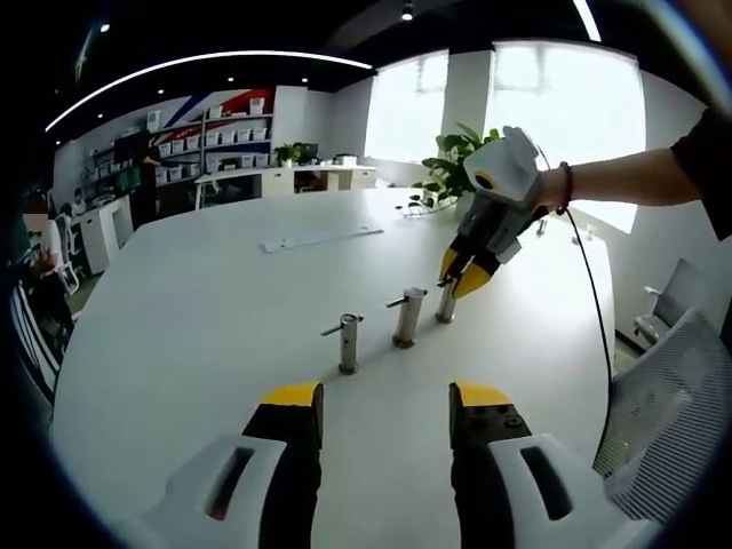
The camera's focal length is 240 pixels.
The spot at column 550, row 254 is further than the spot at column 446, row 436 by how much? Approximately 47.4 centimeters.
Between the spot at column 564, row 284 and the spot at column 511, row 216, what's the distance? Approximately 36.3 centimeters.
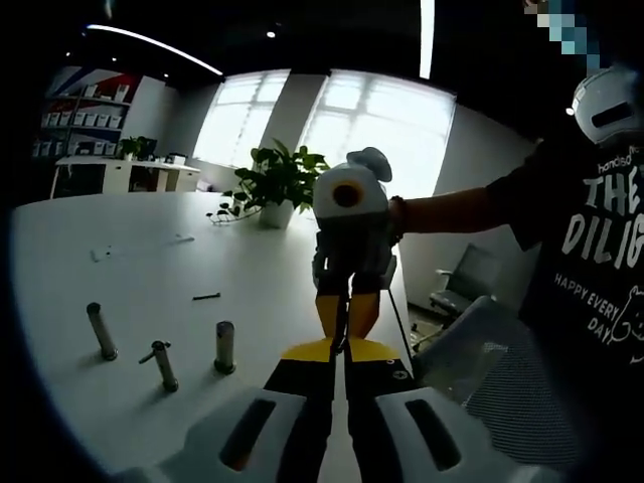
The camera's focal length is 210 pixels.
The spot at column 276, row 108 is further than the spot at column 228, row 342 by how much? Approximately 245.8 centimeters.
Between the spot at column 419, row 149 and the spot at column 395, row 141, what's the distance? Approximately 29.8 centimeters.
